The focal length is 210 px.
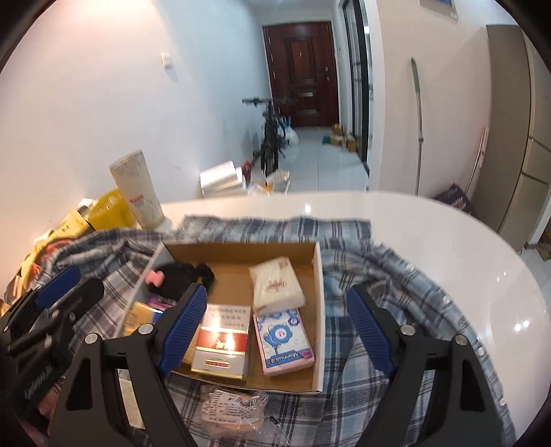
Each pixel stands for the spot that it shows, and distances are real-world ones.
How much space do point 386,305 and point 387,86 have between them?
4.354 feet

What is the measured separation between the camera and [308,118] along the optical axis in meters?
3.522

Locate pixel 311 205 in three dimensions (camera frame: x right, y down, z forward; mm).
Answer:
(74, -48, 419)

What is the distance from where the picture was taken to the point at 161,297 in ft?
0.807

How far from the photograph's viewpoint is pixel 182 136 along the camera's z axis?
3.747 ft

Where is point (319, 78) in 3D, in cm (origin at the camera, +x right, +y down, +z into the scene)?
(79.0, -267.1, 299.5)

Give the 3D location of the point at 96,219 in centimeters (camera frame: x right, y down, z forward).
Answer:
(-40.0, -2.3, 35.0)

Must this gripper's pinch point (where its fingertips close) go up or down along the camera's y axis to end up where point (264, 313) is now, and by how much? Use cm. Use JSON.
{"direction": "down", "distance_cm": 5.2}

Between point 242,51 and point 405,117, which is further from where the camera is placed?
point 242,51

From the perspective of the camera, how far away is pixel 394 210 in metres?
0.375

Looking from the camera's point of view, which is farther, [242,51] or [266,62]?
[266,62]

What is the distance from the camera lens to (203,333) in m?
0.204

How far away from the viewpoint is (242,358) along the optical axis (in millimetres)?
179

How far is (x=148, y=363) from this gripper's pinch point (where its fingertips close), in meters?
0.090

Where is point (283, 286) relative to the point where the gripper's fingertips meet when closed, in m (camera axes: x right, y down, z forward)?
(0.009, 0.026, 0.096)

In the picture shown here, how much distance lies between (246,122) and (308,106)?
1813 millimetres

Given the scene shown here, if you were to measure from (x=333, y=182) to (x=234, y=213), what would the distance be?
1772mm

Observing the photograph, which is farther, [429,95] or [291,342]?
[429,95]

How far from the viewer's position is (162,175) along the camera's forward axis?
1018 millimetres

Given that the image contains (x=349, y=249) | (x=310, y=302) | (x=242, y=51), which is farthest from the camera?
(x=242, y=51)

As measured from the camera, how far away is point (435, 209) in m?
0.363

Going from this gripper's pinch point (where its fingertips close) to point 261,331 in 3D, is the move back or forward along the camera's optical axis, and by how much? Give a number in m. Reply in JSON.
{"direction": "forward", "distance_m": 0.073}

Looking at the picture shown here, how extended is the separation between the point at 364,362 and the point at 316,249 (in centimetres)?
14.6

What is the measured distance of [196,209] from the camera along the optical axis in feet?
1.509

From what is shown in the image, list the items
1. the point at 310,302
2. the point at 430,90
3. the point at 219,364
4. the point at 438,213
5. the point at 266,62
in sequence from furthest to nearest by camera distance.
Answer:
the point at 266,62, the point at 430,90, the point at 438,213, the point at 310,302, the point at 219,364

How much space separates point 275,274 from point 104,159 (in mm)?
866

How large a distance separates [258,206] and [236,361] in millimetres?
314
